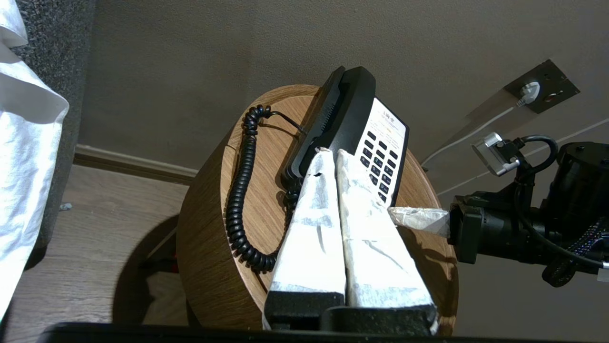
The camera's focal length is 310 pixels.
Which sits in front relative to the camera, the handset located at (343,114) or pixel (64,67)?
Answer: Pixel (64,67) sits closer.
What depth does the camera see pixel (111,146) at (inches)?
Answer: Looks like 29.3 in.
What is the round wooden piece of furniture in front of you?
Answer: A small side table.
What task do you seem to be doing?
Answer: I seem to be reaching my gripper toward a desk phone.
Depth of pixel (222,194) from the viewer (inches)?
Answer: It's about 11.9 in away.
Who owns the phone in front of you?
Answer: I can't tell from the photo.
Nearer to camera: pixel (241,160), or pixel (89,143)?
Answer: Pixel (241,160) is nearer the lens.
